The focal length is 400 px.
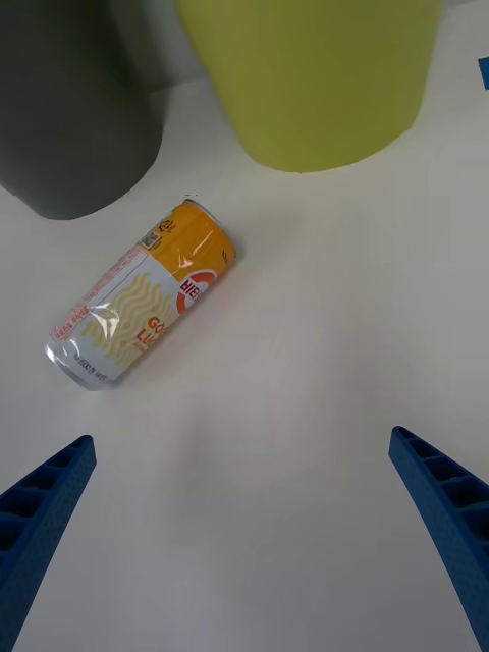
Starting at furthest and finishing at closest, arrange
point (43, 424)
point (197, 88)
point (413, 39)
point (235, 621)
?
point (197, 88) → point (43, 424) → point (413, 39) → point (235, 621)

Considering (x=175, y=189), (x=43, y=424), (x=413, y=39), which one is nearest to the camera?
(x=413, y=39)

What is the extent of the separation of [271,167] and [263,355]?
165mm

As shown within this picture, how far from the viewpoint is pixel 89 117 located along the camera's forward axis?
0.309 meters

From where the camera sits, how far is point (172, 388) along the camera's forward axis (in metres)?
0.260

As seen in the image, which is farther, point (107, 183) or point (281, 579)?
point (107, 183)

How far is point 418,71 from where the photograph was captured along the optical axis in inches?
10.50

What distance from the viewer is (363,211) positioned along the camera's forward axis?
279mm

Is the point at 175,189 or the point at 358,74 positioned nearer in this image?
the point at 358,74

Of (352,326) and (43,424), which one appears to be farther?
(43,424)

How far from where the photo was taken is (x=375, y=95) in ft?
0.846

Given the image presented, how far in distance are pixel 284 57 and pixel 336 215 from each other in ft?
0.339

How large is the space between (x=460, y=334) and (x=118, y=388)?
216 millimetres

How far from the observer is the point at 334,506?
20.1cm

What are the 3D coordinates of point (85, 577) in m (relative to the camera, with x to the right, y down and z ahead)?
(-0.089, 0.141, 0.223)

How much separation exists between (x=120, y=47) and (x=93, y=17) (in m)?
0.038

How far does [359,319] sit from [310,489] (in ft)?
0.337

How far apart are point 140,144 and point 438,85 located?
25.4 centimetres

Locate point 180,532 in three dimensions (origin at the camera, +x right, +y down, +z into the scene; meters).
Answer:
(-0.034, 0.113, 0.218)

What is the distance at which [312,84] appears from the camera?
245mm

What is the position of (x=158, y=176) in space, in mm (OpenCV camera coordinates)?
(-78, -138, 366)

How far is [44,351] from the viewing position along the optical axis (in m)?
0.309

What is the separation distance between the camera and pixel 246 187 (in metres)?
0.325
